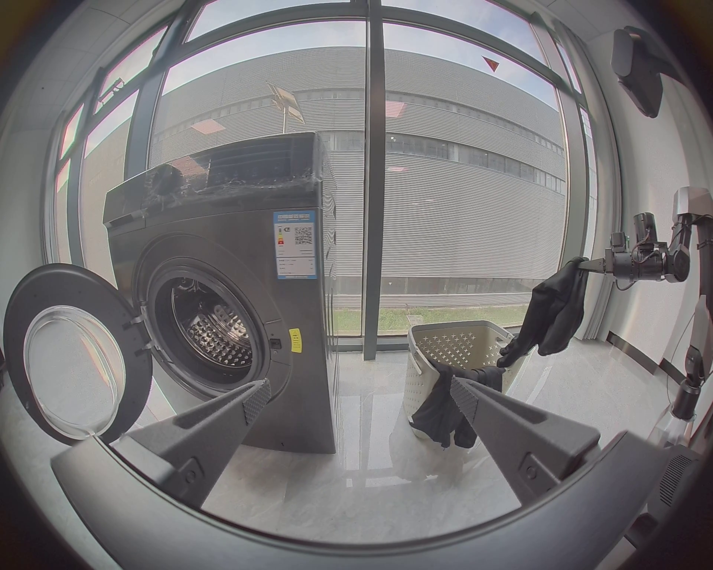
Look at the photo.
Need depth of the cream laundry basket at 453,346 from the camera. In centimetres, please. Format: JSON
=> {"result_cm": 70.6}
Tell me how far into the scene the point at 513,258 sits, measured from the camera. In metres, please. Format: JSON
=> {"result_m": 1.023}
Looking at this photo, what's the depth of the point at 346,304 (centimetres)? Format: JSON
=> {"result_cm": 103.6}
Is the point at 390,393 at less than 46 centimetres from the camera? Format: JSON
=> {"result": false}
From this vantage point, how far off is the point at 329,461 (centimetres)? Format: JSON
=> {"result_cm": 49.1}
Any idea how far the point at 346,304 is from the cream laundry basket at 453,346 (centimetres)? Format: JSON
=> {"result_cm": 57.2}
